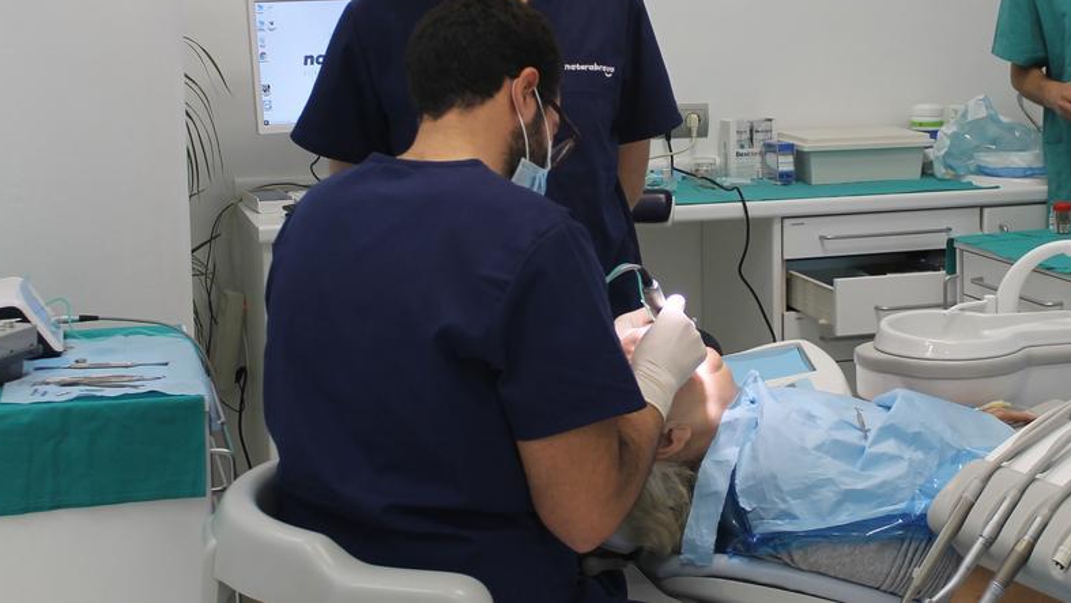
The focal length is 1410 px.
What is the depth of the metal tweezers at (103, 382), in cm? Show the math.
Opposite edges: (43, 381), (146, 381)
Real span parallel to the image plane ≈ 15.4 cm
Span in the image = 146 - 43 = 103 px
Distance = focal length · real span / span in the image = 1410 · 15.4 / 103 = 210.8 cm
